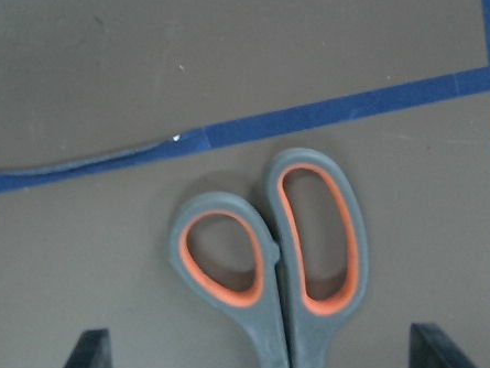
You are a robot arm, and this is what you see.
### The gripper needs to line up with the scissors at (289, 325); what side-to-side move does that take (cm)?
1.7 cm to the right

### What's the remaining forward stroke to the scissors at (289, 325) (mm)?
56 mm

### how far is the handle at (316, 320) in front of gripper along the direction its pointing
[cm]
5.4 cm

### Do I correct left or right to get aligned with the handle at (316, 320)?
Right

